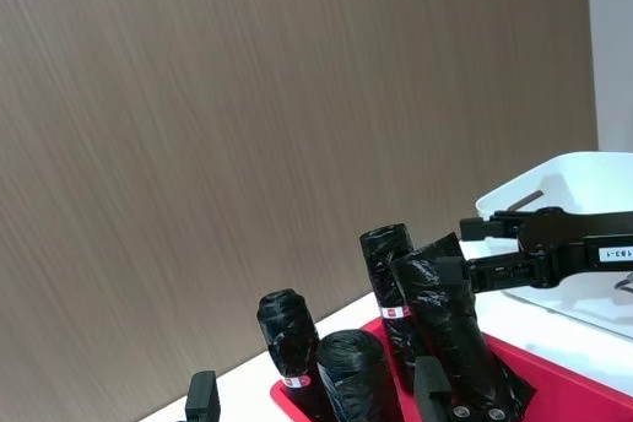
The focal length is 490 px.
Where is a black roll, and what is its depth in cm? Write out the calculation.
Pixel: (352, 366)
Opposite edges: (339, 420), (396, 402)
Apparent size = √((396 − 339)² + (420 − 402)²) = 60 px
Physical size ≈ 3.8 cm
Depth = focal length × physical size / apparent size = 490 × 3.8 / 60 = 31.0 cm
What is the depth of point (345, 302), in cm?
66.8
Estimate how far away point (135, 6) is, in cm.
48.2
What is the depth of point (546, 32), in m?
0.740
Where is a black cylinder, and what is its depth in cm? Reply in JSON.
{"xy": [388, 243], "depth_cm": 42.6}
